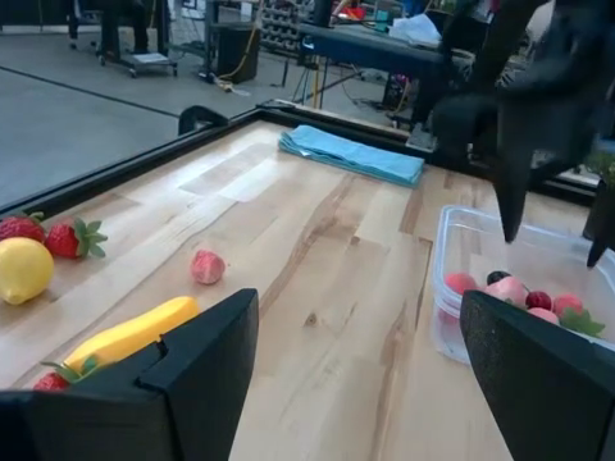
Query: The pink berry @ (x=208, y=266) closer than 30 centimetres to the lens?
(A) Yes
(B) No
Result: B
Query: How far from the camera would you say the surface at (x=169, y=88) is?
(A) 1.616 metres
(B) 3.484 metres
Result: B
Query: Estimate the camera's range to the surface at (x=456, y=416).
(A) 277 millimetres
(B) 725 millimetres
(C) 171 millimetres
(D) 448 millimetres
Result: A
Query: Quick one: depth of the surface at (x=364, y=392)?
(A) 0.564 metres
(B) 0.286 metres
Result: B
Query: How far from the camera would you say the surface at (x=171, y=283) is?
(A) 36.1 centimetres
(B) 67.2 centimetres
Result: A
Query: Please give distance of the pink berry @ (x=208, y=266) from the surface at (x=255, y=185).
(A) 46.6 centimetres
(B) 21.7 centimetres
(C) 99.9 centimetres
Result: B
